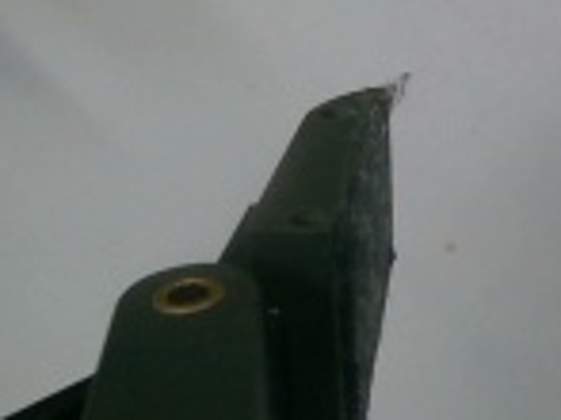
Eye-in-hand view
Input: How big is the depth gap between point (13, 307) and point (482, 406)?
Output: 49mm.
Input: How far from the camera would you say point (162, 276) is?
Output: 76mm.
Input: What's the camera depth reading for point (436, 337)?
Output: 177mm.
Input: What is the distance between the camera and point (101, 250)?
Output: 216mm.
